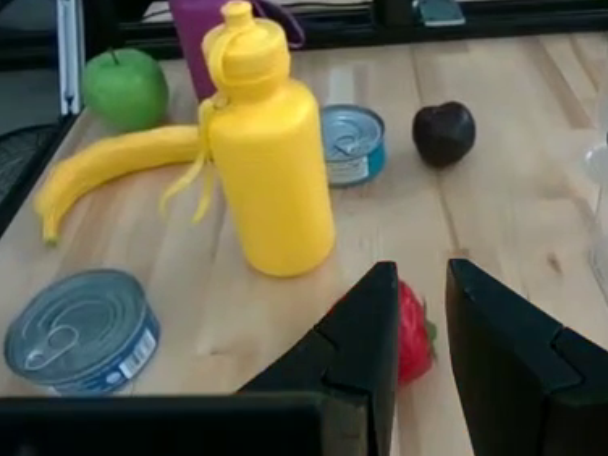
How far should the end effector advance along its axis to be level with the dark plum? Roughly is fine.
Close to 35 centimetres.

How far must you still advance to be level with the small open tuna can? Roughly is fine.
The small open tuna can: 36 centimetres.

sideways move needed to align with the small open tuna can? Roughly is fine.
For the small open tuna can: 4 centimetres to the left.

